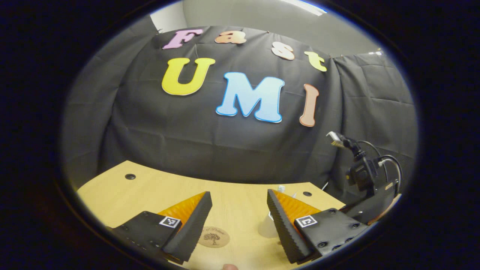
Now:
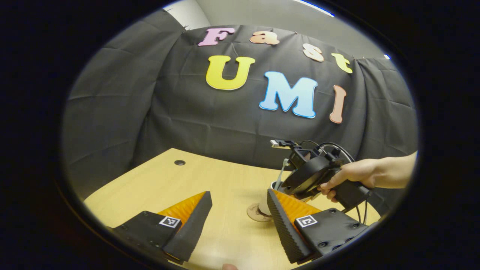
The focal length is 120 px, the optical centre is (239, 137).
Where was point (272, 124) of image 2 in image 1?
[231, 132]
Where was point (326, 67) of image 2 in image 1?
[296, 65]
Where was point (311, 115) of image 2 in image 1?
[277, 119]
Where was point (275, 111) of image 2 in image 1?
[234, 117]
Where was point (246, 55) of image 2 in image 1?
[206, 56]
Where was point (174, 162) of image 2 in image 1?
[125, 176]
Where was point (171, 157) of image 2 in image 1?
[122, 170]
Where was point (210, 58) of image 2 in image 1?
[169, 61]
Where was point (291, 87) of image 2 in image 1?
[253, 88]
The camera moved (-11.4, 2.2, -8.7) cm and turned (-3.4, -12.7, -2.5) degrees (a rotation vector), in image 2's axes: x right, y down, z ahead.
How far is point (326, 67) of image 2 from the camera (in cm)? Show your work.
Match in image 1: (296, 65)
Lens distortion: too large to triangulate
Depth by eye ≈ 64.3 cm
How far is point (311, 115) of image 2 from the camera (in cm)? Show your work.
Match in image 1: (277, 119)
Lens distortion: too large to triangulate
Depth by eye ≈ 71.8 cm
